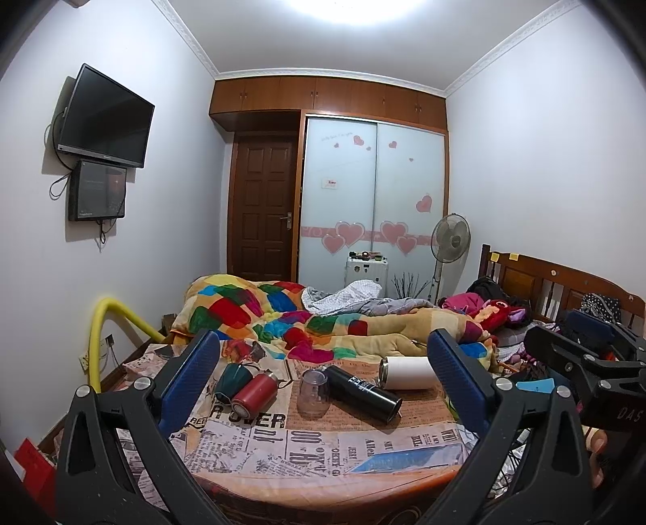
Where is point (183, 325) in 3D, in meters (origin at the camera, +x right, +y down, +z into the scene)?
(-0.586, 0.274, 0.901)

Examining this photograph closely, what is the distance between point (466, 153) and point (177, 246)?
277.5 cm

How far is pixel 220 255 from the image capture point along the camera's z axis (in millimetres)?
3021

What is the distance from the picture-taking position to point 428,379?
0.499 meters

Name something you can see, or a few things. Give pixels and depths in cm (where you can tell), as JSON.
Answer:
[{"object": "yellow padded rail", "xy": [95, 344]}, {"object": "newspaper-print cloth", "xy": [258, 440], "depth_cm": 37.3}, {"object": "red flask", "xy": [255, 395], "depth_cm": 44.5}, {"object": "white tumbler", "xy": [407, 372], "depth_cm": 50.7}, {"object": "clear plastic cup", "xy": [311, 392]}, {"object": "colourful quilt", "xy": [282, 319], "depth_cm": 109.6}]

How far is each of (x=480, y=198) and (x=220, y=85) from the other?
283.5cm

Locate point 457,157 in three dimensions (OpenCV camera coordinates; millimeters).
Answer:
(1345, -1034, 2085)

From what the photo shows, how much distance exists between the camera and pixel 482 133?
5.232 ft

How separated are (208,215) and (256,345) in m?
2.244

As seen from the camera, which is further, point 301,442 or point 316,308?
point 316,308

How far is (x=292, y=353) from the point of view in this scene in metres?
0.805

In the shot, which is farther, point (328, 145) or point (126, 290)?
point (328, 145)

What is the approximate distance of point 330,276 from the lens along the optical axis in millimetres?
2464

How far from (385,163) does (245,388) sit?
233.7cm

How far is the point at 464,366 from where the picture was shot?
3.18 inches

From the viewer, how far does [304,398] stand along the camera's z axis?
461 mm

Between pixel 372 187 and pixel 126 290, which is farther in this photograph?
pixel 372 187

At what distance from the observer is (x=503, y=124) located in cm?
128.4
